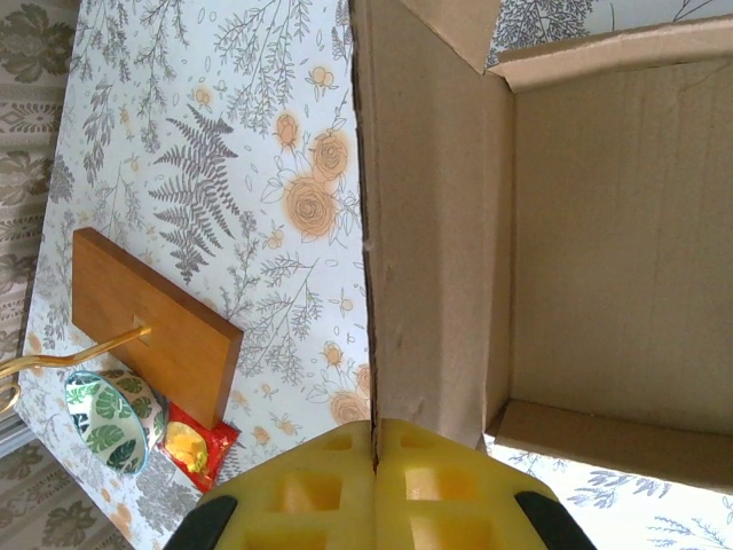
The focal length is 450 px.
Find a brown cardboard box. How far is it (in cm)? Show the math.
Pixel: (548, 195)
Edges: (542, 47), (542, 450)
Size in pixels = 450 - 47 = 403 px
Real size: about 20.7 cm
Distance from the camera = focal length * real size / size in pixels = 450 * 20.7 / 403 = 23.1 cm
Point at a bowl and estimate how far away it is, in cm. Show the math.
Pixel: (118, 415)
Edges: (89, 372), (146, 459)
Size in pixels = sqrt((146 - 89)^2 + (459 - 372)^2) = 104 px
Real size: about 10.7 cm
Distance from the camera = focal length * real size / size in pixels = 450 * 10.7 / 104 = 46.3 cm
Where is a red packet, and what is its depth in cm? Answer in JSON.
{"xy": [197, 449], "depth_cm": 46.3}
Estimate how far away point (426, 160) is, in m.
0.13
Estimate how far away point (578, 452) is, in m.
0.24
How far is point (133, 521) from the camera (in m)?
0.62
